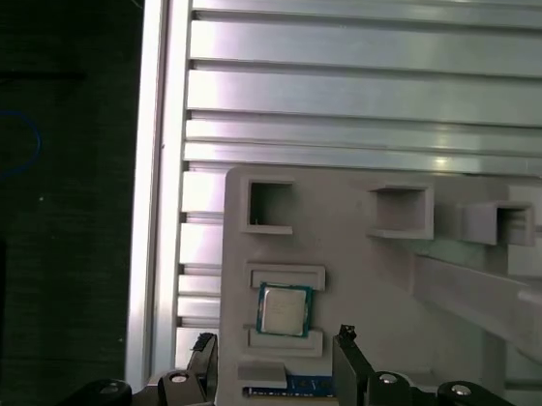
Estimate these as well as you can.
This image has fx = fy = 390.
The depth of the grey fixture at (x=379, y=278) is 28.9 cm.
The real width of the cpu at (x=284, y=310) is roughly 3.8 cm.
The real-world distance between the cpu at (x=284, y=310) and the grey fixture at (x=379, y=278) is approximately 7.8 cm.
